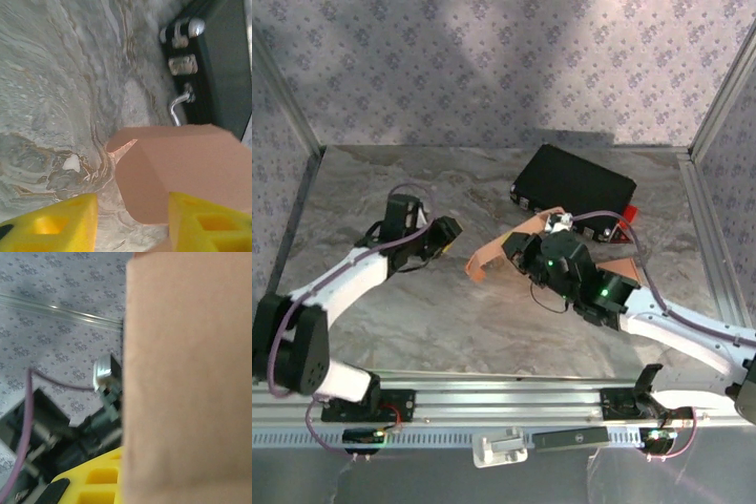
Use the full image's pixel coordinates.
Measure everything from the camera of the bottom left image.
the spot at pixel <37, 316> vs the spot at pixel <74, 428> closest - The spot at pixel <74, 428>
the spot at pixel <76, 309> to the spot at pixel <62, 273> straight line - 6.8 inches
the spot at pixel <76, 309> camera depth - 31.3 inches
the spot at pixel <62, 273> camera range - 24.9 inches
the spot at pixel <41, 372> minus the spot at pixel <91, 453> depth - 17.5 inches
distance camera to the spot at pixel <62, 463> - 9.9 inches
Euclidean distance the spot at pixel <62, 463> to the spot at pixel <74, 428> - 1.7 inches
